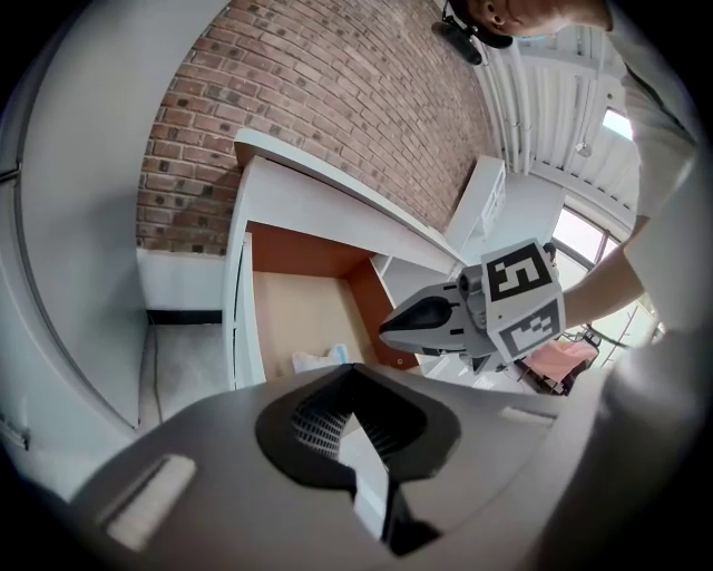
Figure out whether the spot at pixel 453,316 or the spot at pixel 338,351 is nearer the camera.
Answer: The spot at pixel 453,316.
Which is farther away in this picture, the spot at pixel 441,345 or the spot at pixel 469,349?
Answer: The spot at pixel 441,345.
Depth reading at the spot at pixel 409,207?
Answer: 119.4 cm.
camera to the spot at pixel 467,203 distance pls
Answer: 142.6 cm.
Measure the straight-line distance from the spot at pixel 338,351 to the spot at pixel 500,321.
Answer: 27.1 cm.
How far is the spot at pixel 500,321 from me, looking through this camera?
Answer: 9.7 cm.
